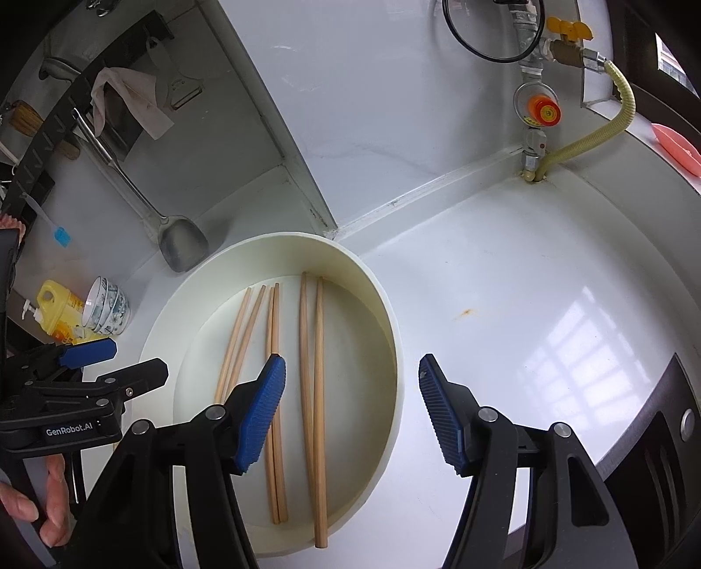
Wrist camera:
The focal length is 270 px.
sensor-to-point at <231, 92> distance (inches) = 12.3
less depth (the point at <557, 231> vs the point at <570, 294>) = point at <570, 294>
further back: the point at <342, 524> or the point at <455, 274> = point at <455, 274>
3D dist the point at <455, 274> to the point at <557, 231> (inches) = 6.0
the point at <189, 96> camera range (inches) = 10.1
